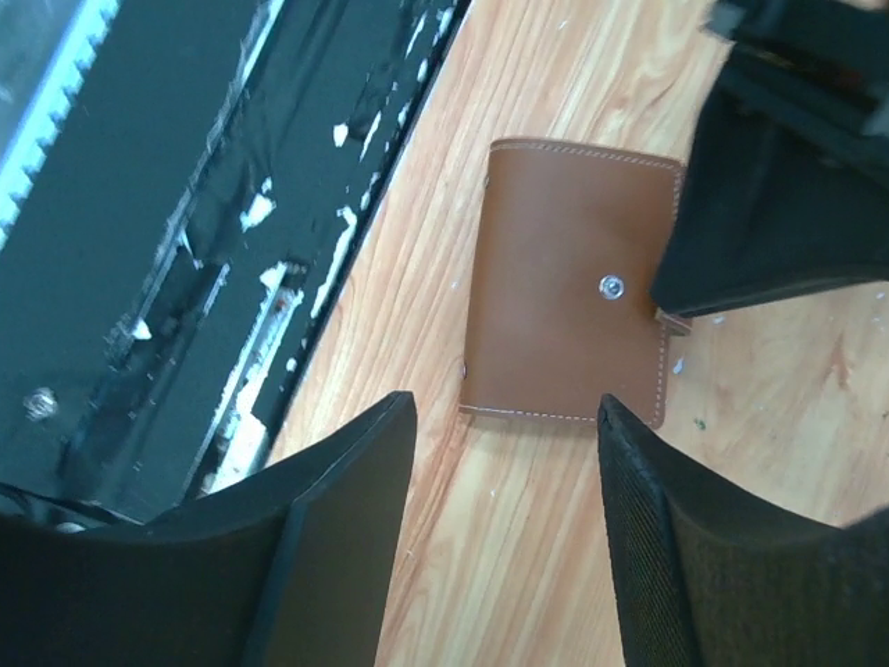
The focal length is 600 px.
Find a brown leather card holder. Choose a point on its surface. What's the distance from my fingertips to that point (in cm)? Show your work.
Where the fingertips would meet: at (500, 408), depth: about 14.9 cm
Brown leather card holder: at (567, 325), depth: about 22.0 cm
Forward = object depth - fingertip depth = 22.0 - 14.9 = 7.1 cm
Right of the fingertips: about 2.2 cm
Down from the fingertips: about -2.1 cm
Distance = sqrt(forward^2 + right^2 + down^2) = sqrt(7.1^2 + 2.2^2 + (-2.1)^2) = 7.7 cm
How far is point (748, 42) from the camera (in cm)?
14.0
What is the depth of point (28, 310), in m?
0.220
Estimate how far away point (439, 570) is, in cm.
23.3
